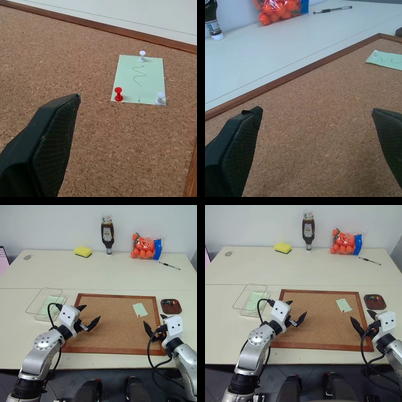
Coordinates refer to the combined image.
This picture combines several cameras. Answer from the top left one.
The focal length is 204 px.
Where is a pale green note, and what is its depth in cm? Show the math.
Position in the image: (139, 79)
Edges: (115, 77), (164, 82)
Span in pixels = sqrt((164 - 115)^2 + (82 - 77)^2) = 49 px
Physical span: about 5.0 cm
Distance from the camera = focal length * physical span / span in pixels = 204 * 5.0 / 49 = 20.8 cm
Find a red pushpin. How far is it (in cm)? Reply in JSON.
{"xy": [119, 94], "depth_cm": 18.6}
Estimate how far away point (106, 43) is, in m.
0.264
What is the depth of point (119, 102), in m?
0.185
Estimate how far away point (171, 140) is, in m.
0.157
